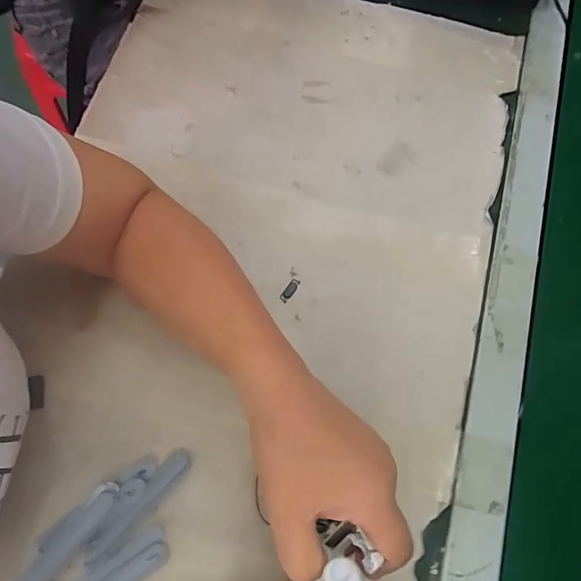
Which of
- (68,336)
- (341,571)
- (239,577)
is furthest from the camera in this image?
(68,336)

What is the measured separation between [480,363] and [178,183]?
311mm

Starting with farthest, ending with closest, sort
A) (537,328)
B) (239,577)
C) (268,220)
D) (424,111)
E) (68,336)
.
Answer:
(537,328) > (424,111) > (268,220) > (68,336) > (239,577)

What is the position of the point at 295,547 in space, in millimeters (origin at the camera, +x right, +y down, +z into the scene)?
(3, 131, 222)

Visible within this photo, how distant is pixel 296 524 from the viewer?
0.728ft

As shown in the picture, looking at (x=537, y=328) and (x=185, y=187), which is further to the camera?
(x=537, y=328)

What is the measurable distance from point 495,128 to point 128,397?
417 mm

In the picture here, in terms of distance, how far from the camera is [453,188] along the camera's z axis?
1.338 feet

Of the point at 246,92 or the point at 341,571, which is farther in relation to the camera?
the point at 246,92

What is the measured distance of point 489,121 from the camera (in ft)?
1.394

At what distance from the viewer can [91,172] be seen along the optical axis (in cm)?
30.1

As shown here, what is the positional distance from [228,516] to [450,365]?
21.4cm

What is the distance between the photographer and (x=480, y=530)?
1.082ft

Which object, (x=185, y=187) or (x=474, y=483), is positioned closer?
(x=474, y=483)

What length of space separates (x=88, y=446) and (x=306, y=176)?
29.5cm

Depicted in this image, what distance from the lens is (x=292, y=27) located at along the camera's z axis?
18.14 inches

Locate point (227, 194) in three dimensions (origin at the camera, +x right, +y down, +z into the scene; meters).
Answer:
(-0.058, -0.089, 0.402)

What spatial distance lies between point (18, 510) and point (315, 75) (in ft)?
1.504

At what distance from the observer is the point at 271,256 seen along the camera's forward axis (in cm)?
38.9

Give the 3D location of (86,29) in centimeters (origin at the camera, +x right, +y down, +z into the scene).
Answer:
(-28.4, -36.4, 60.6)

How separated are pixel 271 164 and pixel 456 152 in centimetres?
17.9

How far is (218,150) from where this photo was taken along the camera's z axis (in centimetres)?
41.4

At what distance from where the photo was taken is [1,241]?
9.85 inches
